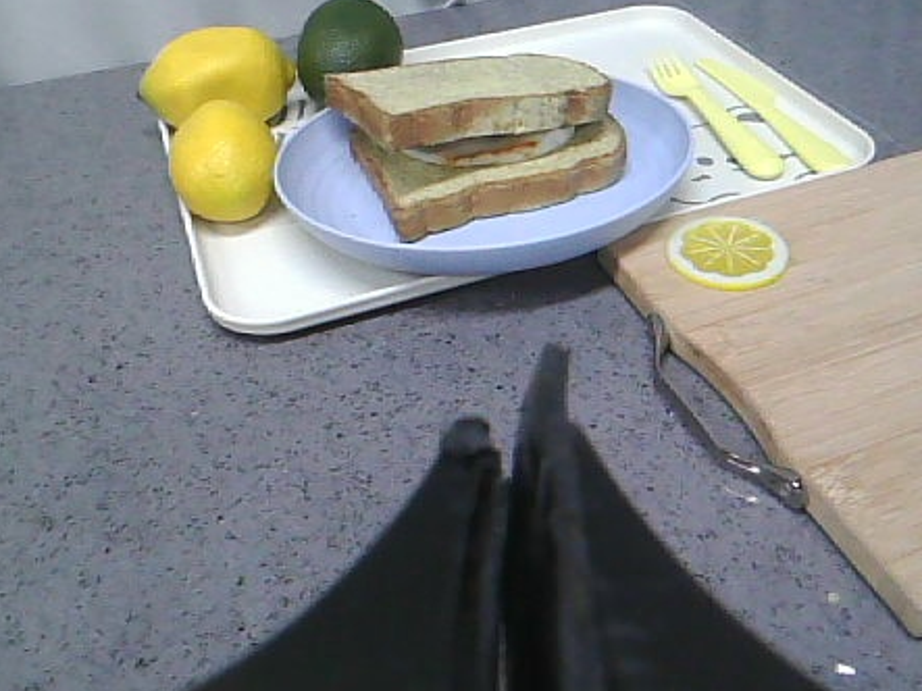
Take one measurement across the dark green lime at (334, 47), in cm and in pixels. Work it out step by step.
Real size ~ 6.8 cm
Edges: (297, 68), (392, 17)
Apparent size = sqrt((392 - 297)**2 + (68 - 17)**2) = 108 px
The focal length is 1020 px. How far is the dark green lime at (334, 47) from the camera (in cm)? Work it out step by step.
Depth = focal length * real size / apparent size = 1020 * 6.8 / 108 = 64.2 cm
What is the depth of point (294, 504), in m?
0.400
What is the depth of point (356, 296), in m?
0.482
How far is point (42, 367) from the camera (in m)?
0.470
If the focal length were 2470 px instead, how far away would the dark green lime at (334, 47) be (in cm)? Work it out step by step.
Depth = focal length * real size / apparent size = 2470 * 6.8 / 108 = 155.5 cm
